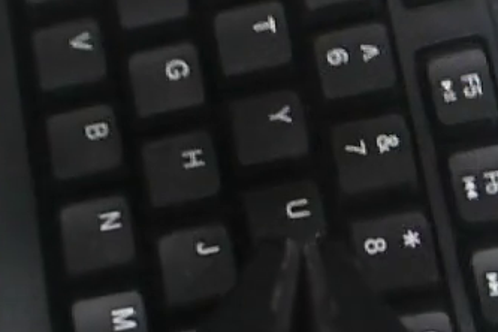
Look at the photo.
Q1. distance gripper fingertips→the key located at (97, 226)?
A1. 0.049m.

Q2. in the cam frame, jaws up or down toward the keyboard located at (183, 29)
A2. Up.

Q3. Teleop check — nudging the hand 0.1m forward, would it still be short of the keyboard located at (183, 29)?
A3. No.

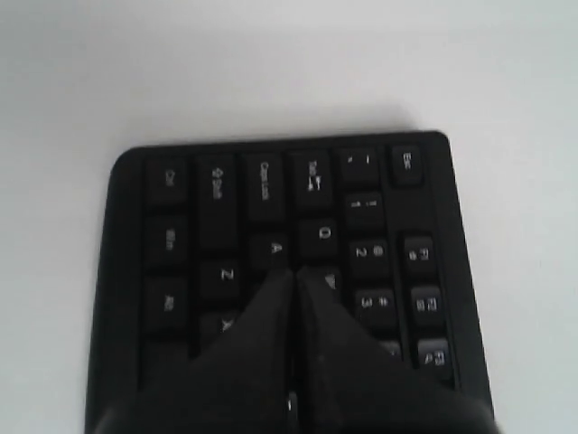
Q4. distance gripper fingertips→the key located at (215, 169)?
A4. 0.078m.

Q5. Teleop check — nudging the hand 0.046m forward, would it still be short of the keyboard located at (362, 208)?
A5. Yes.

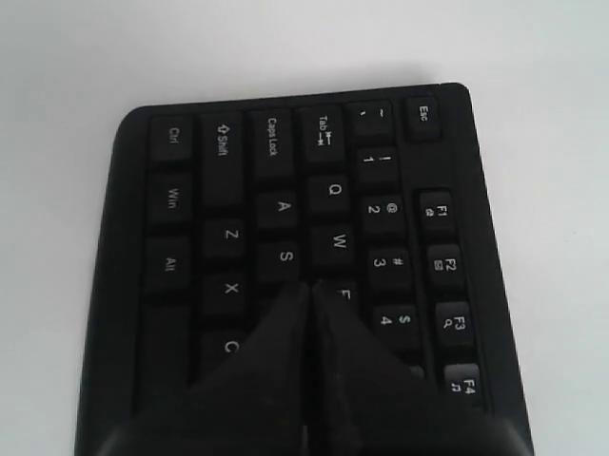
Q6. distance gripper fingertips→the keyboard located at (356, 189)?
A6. 0.066m.

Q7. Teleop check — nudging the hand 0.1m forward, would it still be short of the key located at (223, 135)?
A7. No.

